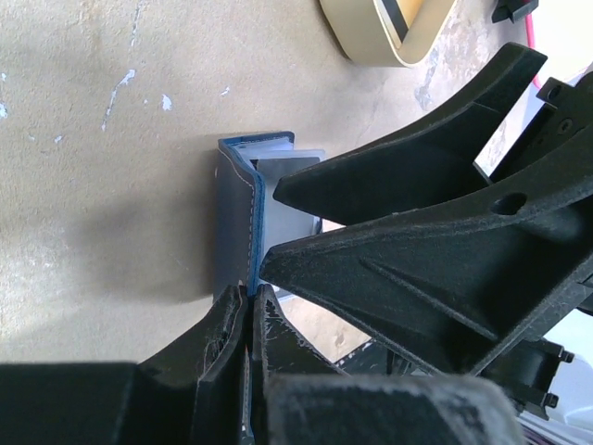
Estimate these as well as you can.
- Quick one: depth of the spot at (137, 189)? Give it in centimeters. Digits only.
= 19.0
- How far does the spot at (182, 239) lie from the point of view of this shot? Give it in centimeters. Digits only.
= 21.6
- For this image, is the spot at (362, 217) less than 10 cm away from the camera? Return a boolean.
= False
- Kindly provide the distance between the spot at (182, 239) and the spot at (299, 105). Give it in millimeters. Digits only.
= 116
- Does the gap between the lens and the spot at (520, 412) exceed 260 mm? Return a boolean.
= True
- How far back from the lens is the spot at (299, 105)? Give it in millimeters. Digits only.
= 260
